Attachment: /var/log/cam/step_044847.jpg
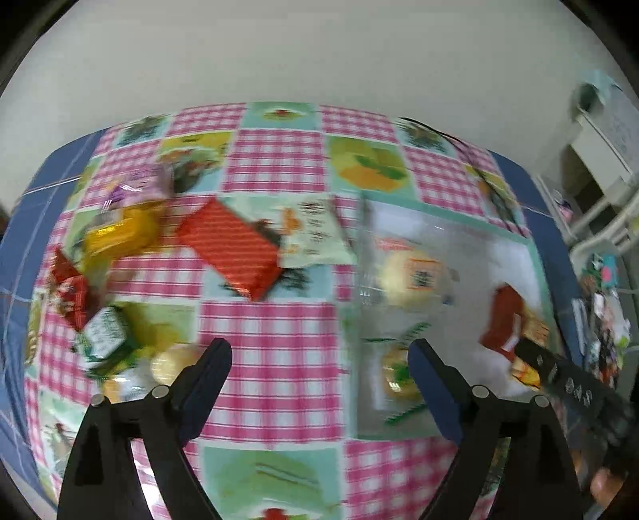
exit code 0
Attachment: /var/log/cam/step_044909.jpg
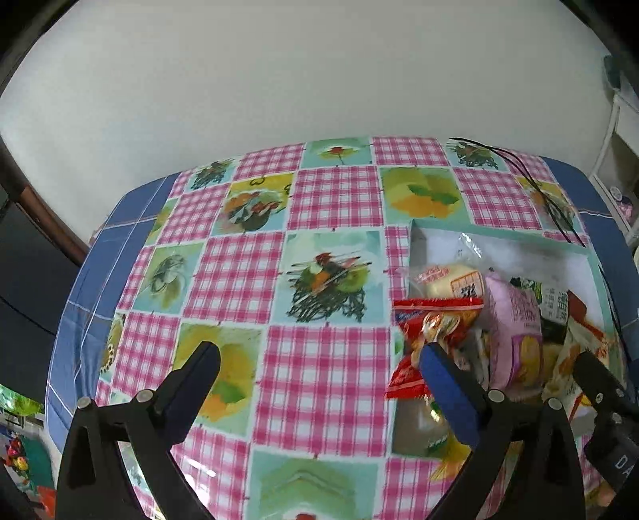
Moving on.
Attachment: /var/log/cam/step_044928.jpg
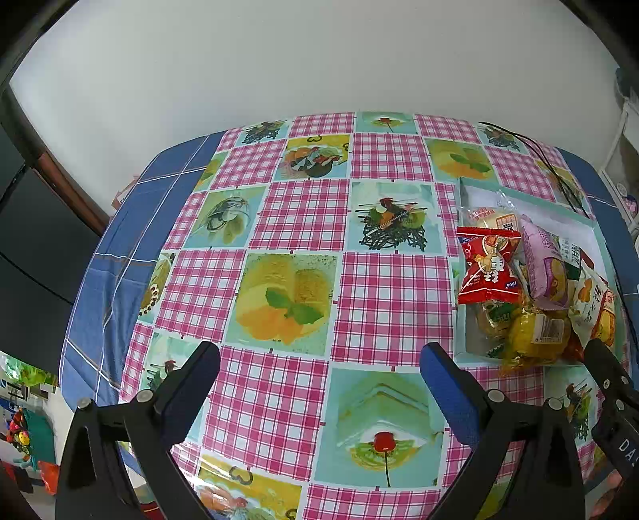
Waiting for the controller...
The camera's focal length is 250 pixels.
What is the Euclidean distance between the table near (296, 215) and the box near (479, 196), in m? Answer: roughly 0.259 metres
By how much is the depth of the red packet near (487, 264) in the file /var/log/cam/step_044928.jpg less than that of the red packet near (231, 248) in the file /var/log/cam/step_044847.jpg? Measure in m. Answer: 0.040 metres
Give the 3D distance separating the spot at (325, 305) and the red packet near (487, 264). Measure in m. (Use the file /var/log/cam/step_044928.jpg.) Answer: roughly 0.164 metres
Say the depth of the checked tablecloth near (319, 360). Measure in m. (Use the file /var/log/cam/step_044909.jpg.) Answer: roughly 0.220 metres
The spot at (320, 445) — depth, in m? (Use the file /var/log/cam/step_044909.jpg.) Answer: roughly 0.177 metres
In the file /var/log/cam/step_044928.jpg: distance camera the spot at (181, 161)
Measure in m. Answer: roughly 0.479 metres
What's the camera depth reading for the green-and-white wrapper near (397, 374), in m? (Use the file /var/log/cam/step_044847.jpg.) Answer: roughly 0.175 metres
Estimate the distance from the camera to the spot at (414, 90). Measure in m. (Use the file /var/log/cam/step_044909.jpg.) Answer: roughly 0.303 metres
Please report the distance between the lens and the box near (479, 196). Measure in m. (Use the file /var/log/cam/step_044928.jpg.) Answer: roughly 0.275 metres
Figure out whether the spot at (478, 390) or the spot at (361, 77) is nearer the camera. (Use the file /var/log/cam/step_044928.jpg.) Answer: the spot at (478, 390)
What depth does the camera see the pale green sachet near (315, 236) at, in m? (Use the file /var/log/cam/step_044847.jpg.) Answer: roughly 0.221 metres
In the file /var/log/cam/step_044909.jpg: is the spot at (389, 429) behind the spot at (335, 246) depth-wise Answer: no
